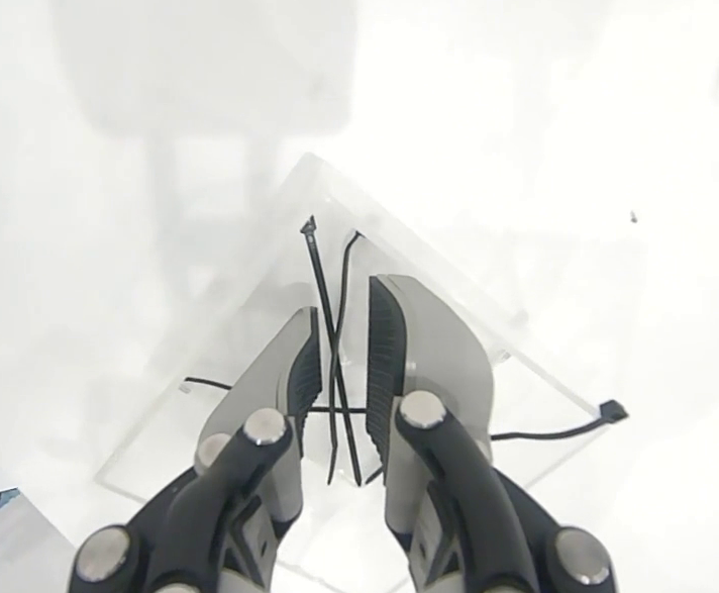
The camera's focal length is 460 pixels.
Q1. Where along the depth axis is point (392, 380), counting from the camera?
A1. 10.2 cm

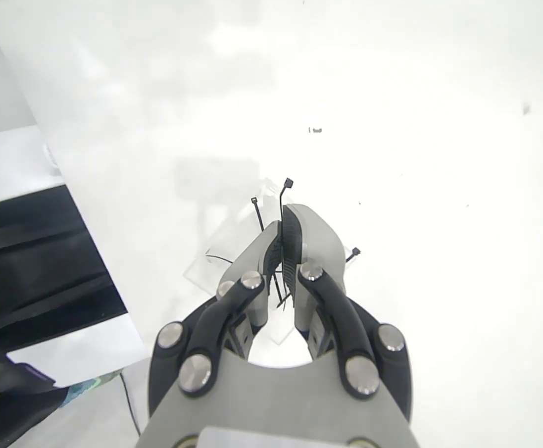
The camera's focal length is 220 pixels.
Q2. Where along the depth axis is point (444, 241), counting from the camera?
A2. 21.5 cm

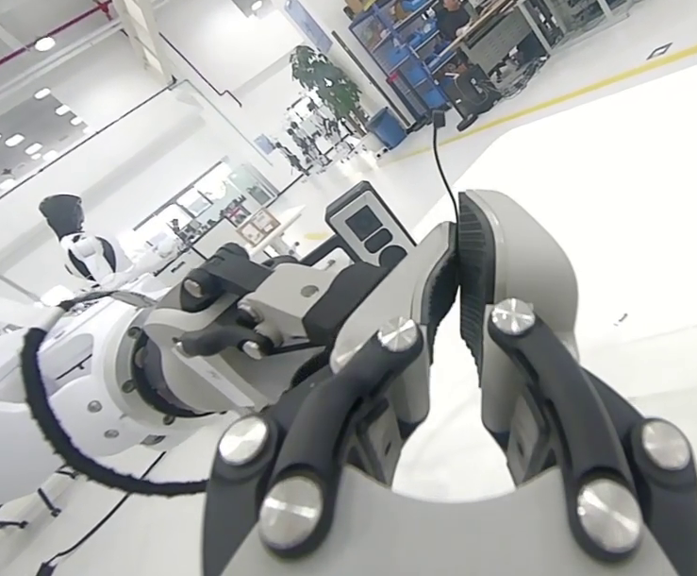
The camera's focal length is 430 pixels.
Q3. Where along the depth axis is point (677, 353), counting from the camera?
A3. 21.7 cm

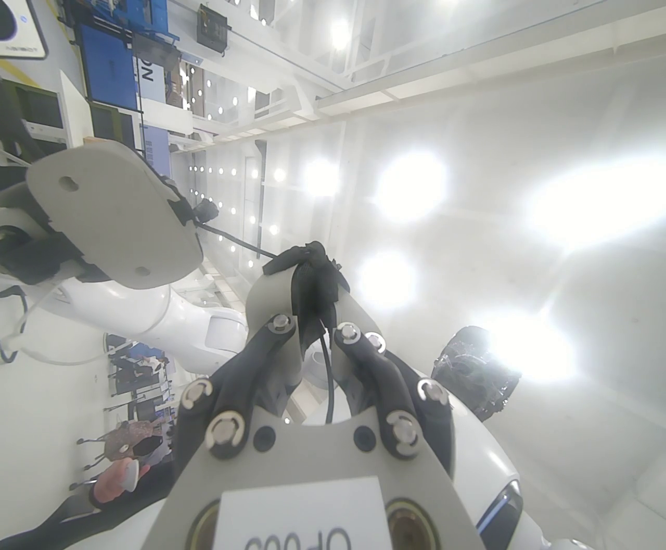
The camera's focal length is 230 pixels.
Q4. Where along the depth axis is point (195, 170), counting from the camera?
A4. 671.5 cm

